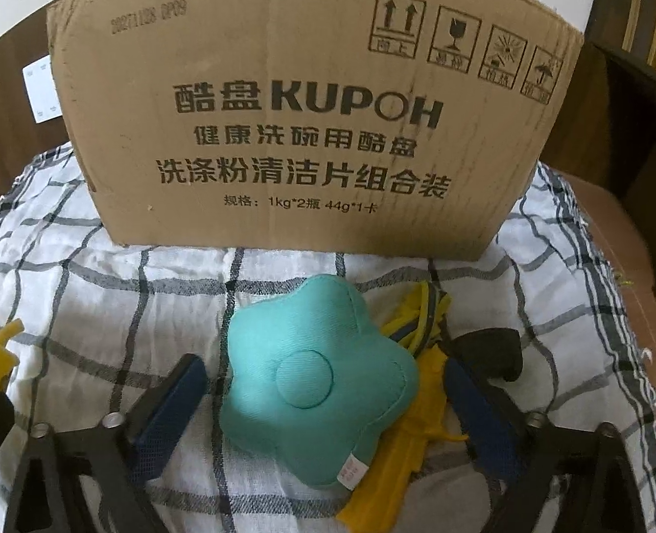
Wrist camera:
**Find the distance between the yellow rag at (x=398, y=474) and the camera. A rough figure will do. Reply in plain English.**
The yellow rag at (x=398, y=474) sits 4 inches from the camera.

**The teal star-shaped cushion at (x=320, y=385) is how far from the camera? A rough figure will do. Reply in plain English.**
The distance from the camera to the teal star-shaped cushion at (x=320, y=385) is 4 inches.

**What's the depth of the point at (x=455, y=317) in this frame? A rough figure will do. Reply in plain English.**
In this image, the depth of the point at (x=455, y=317) is roughly 6 inches.

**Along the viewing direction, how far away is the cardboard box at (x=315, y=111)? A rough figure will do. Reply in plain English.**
The distance from the camera to the cardboard box at (x=315, y=111) is 4 inches.

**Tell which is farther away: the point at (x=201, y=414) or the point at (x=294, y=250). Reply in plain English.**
Of the point at (x=201, y=414) and the point at (x=294, y=250), the camera is farther from the point at (x=294, y=250).

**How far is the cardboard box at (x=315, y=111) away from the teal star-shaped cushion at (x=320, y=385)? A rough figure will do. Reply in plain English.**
A straight line from the cardboard box at (x=315, y=111) to the teal star-shaped cushion at (x=320, y=385) would be 4 inches long.

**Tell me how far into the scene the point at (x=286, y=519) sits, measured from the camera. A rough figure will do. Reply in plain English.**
In this image, the depth of the point at (x=286, y=519) is roughly 3 inches.

